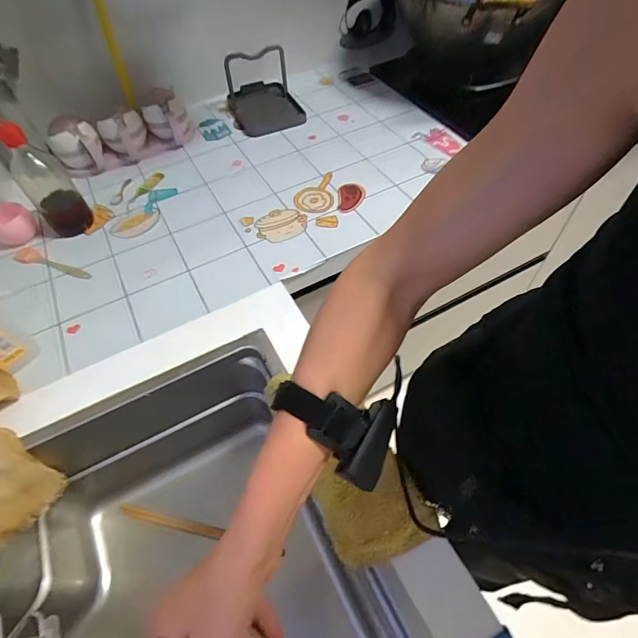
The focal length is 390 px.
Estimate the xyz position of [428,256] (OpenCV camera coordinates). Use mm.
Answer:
(72, -41, 258)

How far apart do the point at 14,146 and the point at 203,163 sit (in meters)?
0.31

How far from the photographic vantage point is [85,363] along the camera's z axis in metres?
0.55

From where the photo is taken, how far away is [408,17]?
2.563ft

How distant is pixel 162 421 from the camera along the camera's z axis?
1.893ft

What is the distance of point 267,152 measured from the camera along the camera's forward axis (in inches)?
31.26

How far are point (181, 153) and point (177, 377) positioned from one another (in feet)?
1.72

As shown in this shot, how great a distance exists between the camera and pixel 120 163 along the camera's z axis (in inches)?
31.12

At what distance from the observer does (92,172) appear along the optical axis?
791 millimetres

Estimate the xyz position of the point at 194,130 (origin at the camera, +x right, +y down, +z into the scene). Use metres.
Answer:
(-0.275, -0.419, 0.872)

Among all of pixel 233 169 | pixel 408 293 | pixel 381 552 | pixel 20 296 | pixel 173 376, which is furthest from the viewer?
pixel 233 169

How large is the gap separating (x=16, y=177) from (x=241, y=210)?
1.153 ft

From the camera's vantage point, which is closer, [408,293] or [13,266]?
[408,293]

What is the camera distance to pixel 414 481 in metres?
0.41

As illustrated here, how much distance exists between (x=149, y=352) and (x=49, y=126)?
54.5 centimetres

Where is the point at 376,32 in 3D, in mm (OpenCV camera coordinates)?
(153, -765, 1049)

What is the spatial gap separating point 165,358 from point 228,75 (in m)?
0.72

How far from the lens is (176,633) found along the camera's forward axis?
10.46 inches

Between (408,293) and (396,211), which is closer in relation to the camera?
(408,293)

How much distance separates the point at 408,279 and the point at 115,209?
656mm

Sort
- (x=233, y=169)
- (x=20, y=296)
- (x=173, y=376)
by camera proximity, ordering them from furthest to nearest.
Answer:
(x=233, y=169) > (x=20, y=296) > (x=173, y=376)

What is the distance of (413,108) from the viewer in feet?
2.83

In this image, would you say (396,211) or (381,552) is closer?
(381,552)
